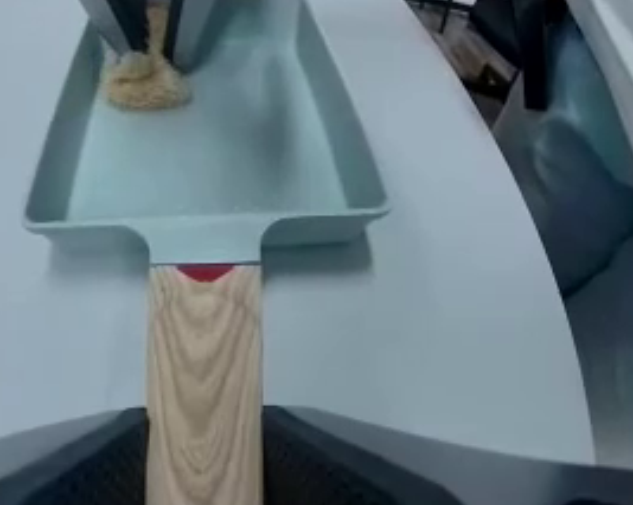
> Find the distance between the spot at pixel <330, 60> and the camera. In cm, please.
Looks like 20.0 cm.
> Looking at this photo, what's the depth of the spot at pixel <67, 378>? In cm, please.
Approximately 11.2 cm.
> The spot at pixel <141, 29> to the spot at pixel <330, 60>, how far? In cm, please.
Best guess: 11.7 cm.
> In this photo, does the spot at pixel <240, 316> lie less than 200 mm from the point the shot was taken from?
Yep.
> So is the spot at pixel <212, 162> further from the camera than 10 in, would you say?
Nope.
